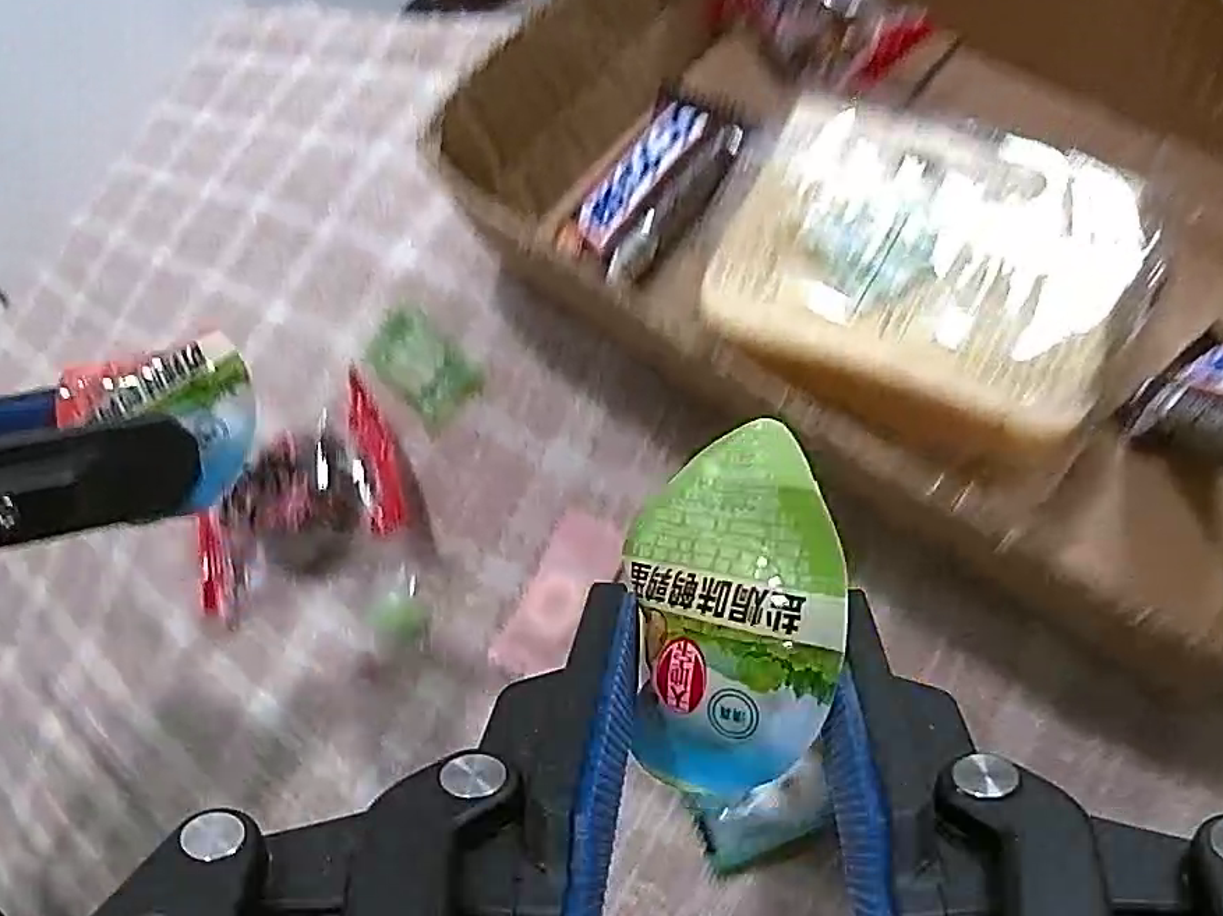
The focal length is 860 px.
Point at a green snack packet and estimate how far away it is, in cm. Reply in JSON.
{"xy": [738, 580], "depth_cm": 10.9}
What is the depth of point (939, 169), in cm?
21.6
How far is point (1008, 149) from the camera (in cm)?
21.3
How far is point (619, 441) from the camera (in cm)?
24.7
